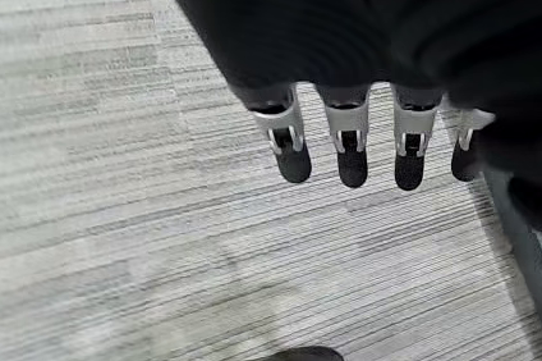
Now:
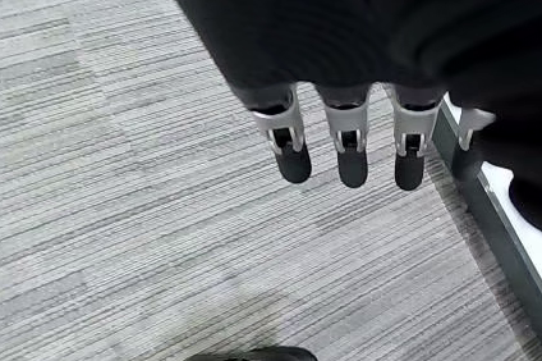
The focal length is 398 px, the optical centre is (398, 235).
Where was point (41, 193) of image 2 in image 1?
[101, 179]
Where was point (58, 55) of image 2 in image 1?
[138, 48]
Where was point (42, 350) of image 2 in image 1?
[78, 333]
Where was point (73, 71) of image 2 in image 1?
[150, 64]
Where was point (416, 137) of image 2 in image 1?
on the gripper
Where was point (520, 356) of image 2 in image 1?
out of view
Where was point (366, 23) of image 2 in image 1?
on the gripper
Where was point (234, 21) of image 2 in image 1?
on the gripper
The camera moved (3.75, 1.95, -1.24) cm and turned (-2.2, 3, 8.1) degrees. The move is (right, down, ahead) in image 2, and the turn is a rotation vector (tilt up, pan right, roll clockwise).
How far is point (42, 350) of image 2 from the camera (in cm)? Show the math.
In image 1: (78, 333)
Lens distortion: small
With the camera's turn undone = (78, 333) rotated by (2.2, -3, -8.1) degrees = (63, 368)
Shift in x = 63 - 42 = 21 px
Pixels from centre = 63 - 398 = -335 px
Depth = (focal length · move right - pixels from centre · move ahead) / shift = (398 · 3.75 - (-335) · (-1.24)) / 21 = (1492.5 - 415.4) / 21 = 1077.1 / 21 = 51.3 cm
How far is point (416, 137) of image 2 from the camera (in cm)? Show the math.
In image 1: it moves with the camera, so can't triangulate
Depth ≈ 15.5 cm
